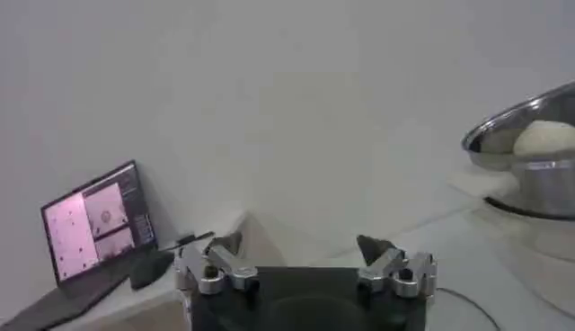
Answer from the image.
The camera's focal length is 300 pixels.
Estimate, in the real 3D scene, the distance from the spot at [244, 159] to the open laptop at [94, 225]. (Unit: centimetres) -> approx. 47.2 centimeters
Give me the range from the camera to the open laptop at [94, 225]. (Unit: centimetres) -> approx. 82.5 centimeters
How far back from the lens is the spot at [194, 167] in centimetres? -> approx. 78.9 centimeters
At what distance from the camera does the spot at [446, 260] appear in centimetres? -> approx. 55.2 centimeters
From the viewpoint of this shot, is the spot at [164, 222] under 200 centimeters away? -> yes
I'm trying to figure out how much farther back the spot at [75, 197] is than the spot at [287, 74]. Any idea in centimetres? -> approx. 15.7 centimeters
